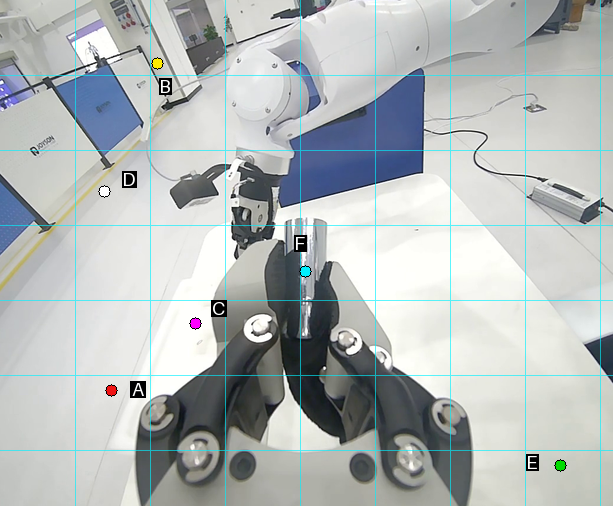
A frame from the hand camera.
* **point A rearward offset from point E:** 0.93 meters
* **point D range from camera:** 3.20 meters
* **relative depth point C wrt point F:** 0.35 meters
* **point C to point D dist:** 3.56 meters
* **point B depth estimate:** 5.26 meters
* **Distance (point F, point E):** 0.34 meters
